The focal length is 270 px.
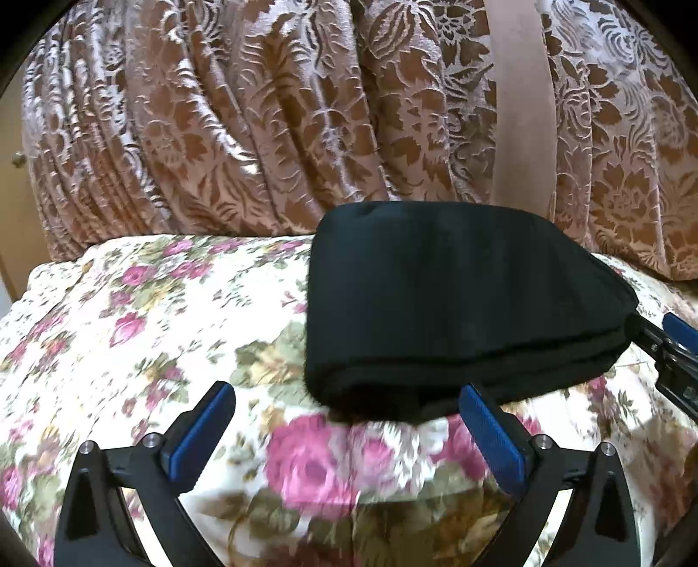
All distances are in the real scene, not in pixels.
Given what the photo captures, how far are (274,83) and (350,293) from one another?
307 mm

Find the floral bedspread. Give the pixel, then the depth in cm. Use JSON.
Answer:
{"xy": [131, 332], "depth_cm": 21.3}

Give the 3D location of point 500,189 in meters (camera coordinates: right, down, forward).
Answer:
(0.218, -0.163, 0.311)

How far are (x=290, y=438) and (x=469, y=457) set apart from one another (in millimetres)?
99

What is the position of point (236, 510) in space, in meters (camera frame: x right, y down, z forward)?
(-0.055, 0.103, 0.098)

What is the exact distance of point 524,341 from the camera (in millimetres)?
128

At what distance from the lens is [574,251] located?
204 mm

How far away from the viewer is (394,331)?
127mm

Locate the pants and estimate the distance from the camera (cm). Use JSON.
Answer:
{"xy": [458, 305], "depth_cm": 14.9}

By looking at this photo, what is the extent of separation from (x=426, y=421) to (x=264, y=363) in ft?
0.372

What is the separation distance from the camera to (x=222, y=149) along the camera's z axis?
0.296m

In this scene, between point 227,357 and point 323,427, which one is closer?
point 323,427

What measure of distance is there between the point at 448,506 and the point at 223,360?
0.174 meters

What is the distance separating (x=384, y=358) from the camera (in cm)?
11.3

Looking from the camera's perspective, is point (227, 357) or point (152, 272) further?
point (152, 272)

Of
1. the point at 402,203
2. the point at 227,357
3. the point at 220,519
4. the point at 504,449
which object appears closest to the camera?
the point at 504,449

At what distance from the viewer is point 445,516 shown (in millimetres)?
94

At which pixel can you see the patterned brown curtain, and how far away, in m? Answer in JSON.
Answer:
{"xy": [262, 131], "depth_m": 0.295}

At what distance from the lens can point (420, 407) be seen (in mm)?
133

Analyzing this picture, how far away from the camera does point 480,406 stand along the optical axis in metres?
0.089
